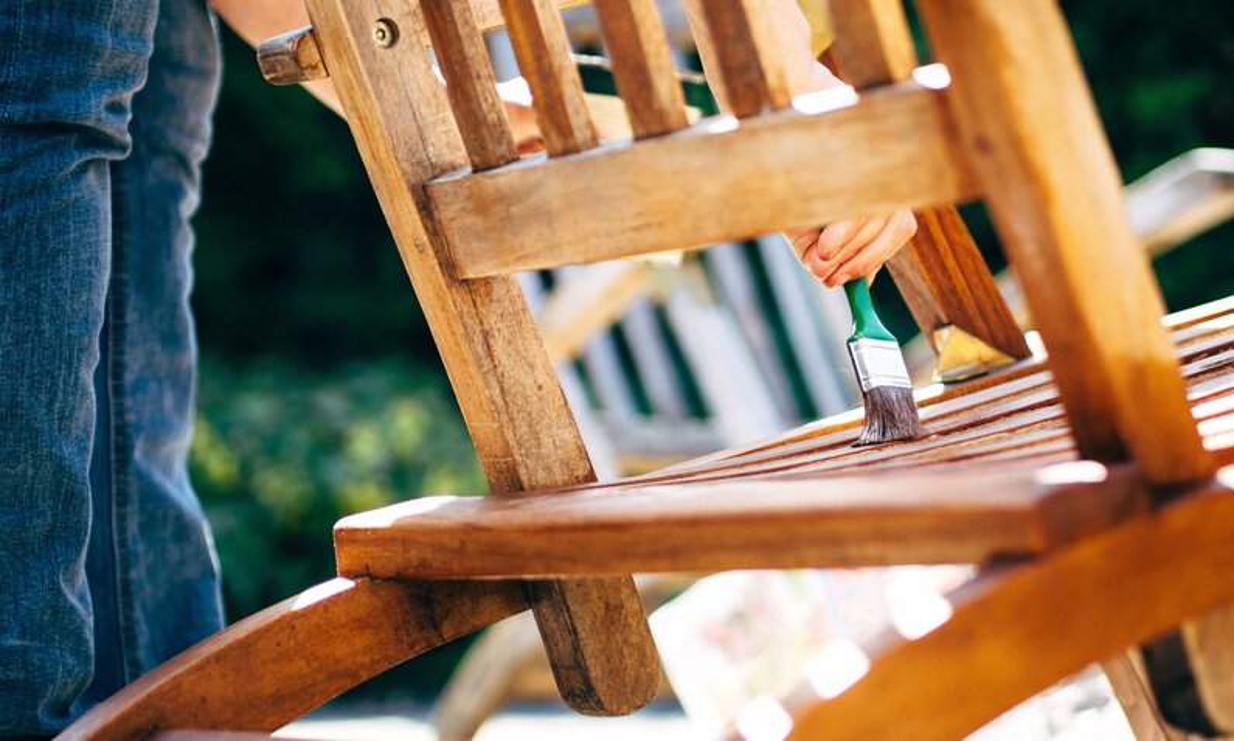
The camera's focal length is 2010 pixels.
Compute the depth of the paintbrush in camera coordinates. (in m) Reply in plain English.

Its depth is about 1.47 meters.

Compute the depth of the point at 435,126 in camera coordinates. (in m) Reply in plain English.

Its depth is about 1.40 meters.

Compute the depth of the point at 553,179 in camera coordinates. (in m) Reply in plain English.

Its depth is about 1.28 meters.

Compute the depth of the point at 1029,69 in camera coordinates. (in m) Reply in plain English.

Its depth is about 1.10 meters.

